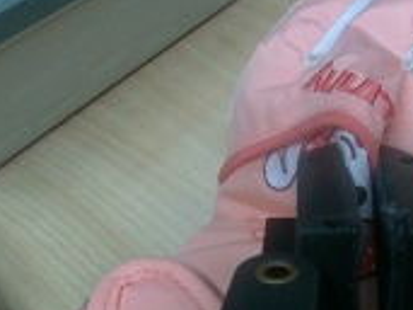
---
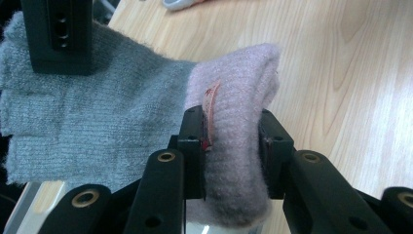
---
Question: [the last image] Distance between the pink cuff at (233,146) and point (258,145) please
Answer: 0.4 in

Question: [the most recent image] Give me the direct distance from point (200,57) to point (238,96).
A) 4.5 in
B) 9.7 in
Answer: B

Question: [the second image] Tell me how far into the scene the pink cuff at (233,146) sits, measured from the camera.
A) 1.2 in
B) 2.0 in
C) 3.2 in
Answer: C

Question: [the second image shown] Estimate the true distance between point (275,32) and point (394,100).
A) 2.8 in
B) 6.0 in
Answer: B

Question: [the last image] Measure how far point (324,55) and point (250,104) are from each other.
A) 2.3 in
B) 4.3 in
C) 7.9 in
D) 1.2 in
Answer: C

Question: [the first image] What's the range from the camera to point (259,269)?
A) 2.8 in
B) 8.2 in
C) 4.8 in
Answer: A

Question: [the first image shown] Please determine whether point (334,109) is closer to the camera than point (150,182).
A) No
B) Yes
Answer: B

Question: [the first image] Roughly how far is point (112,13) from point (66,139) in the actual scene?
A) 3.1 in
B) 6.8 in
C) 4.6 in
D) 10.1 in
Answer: A

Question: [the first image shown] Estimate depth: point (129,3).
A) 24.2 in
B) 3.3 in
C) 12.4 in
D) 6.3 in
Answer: C

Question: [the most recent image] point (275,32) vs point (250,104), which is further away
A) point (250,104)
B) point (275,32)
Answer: B

